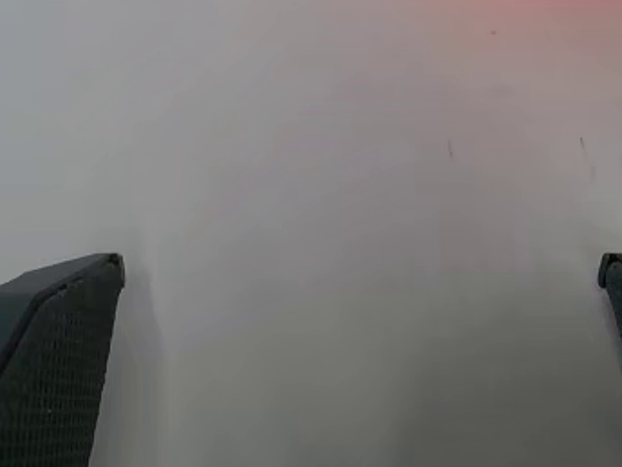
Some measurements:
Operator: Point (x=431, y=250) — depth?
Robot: about 11.1 cm
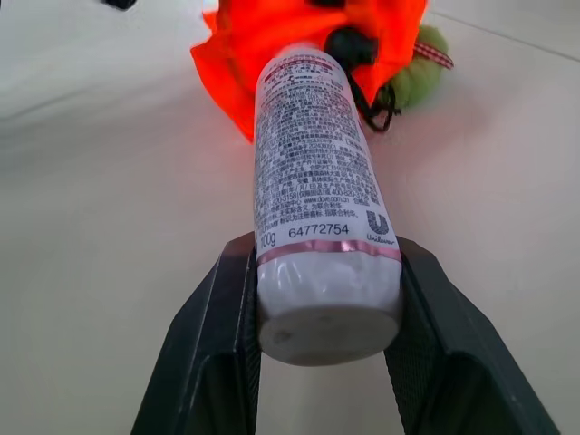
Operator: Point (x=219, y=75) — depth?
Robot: about 15.7 cm
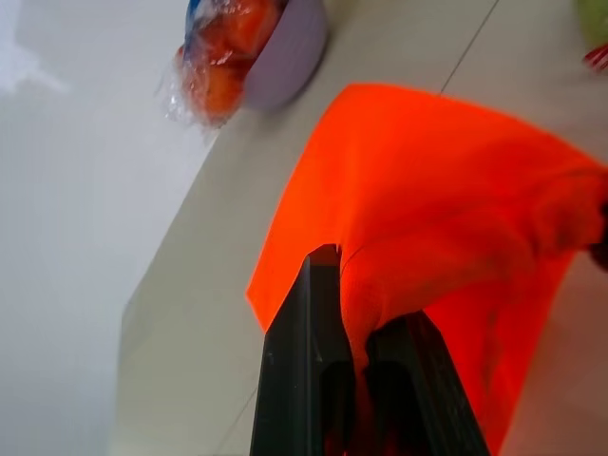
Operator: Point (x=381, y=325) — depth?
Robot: about 6.3 cm
